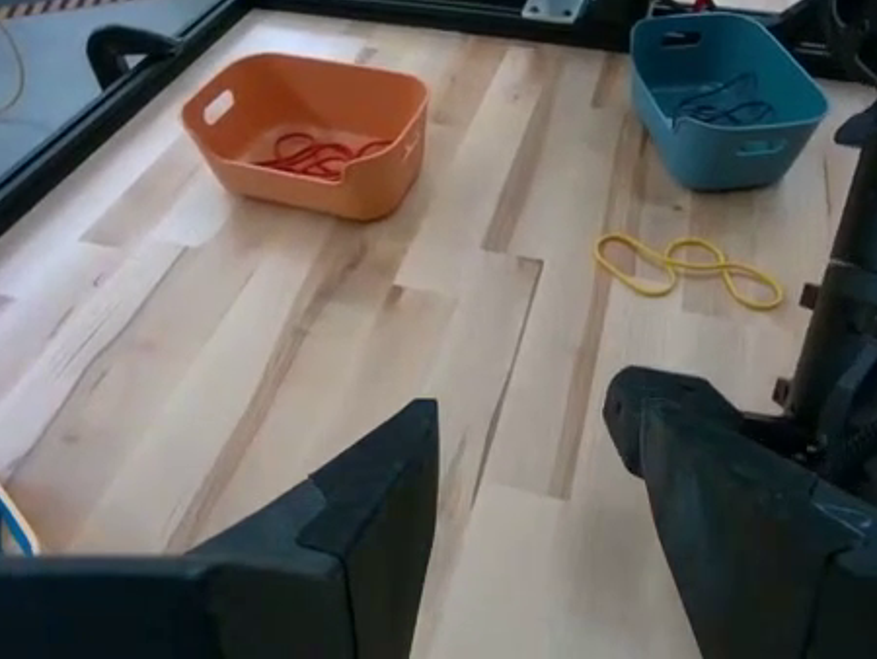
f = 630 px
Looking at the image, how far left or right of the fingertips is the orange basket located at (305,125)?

left: 5.9 in

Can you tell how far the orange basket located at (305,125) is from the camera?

approximately 19.1 in

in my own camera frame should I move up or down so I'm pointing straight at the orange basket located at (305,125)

up

